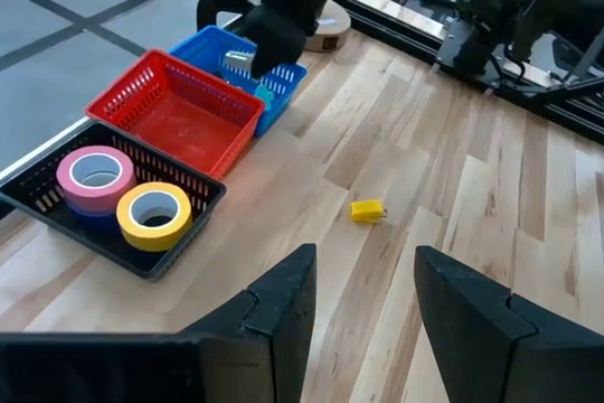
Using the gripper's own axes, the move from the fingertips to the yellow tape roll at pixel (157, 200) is 18 cm to the left, 6 cm down and 22 cm forward.
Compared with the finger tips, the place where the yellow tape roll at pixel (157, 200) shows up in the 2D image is higher.
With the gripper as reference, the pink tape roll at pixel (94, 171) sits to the left.
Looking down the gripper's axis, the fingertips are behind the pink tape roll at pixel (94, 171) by 24 cm.
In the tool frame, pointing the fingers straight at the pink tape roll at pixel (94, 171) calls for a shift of 24 cm to the left and 3 cm down.
